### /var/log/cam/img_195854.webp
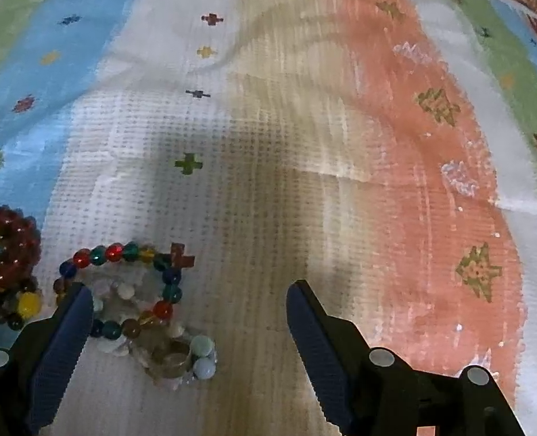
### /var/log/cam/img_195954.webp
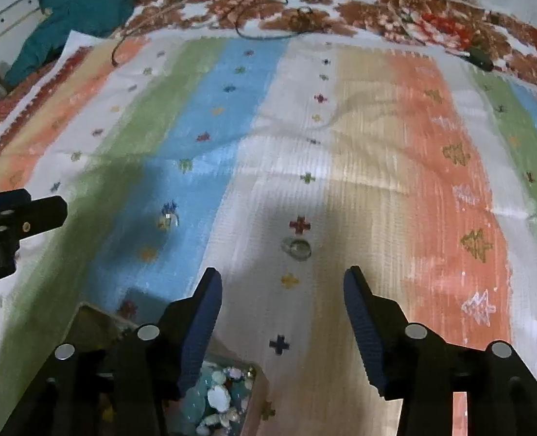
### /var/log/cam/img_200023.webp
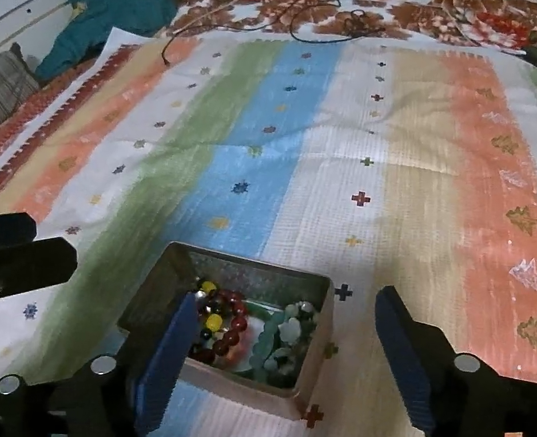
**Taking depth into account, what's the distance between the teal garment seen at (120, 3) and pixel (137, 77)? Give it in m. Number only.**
0.386

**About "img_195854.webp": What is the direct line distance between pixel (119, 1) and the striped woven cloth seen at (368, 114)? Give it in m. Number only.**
0.262

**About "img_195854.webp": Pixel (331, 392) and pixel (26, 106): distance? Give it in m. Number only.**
0.273

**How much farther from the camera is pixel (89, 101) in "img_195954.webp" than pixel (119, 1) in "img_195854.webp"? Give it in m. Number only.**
0.174

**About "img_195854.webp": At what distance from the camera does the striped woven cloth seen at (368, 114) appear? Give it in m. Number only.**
0.239

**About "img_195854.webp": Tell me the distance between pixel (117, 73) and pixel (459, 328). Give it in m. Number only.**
0.294

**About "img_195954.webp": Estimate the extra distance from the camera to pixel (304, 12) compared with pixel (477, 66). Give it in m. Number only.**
0.131

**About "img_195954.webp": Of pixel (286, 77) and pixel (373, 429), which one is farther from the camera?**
pixel (286, 77)

